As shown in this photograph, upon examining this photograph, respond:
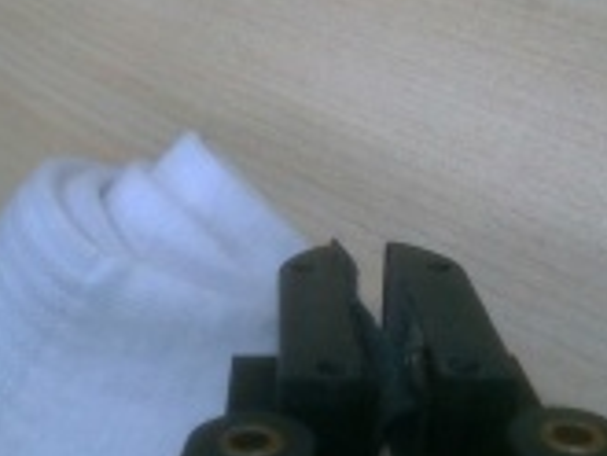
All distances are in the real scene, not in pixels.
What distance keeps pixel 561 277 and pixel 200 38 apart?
0.09 meters

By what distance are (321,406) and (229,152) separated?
85 mm

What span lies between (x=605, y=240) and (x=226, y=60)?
7.8cm

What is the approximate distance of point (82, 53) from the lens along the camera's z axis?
17.2cm

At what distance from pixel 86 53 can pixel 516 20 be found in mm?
90

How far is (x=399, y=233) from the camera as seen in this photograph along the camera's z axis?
132 mm

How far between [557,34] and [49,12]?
11.0 cm

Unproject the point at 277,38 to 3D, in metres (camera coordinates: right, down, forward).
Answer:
(-0.005, -0.036, 0.153)

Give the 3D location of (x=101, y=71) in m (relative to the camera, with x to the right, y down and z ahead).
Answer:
(-0.043, -0.033, 0.169)

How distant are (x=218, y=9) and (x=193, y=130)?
26 millimetres

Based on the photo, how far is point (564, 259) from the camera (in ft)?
0.40

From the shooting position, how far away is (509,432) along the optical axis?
0.231 ft

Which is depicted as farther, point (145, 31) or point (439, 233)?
point (145, 31)

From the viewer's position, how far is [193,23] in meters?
0.16

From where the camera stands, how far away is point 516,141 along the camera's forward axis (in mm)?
129

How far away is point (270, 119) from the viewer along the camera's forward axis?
14.9 cm

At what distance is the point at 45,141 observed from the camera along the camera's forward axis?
0.556ft

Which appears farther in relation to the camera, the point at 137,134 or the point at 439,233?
the point at 137,134

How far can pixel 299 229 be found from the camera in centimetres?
13.6

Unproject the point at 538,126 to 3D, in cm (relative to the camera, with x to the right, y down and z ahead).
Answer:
(3.7, -1.6, 12.8)
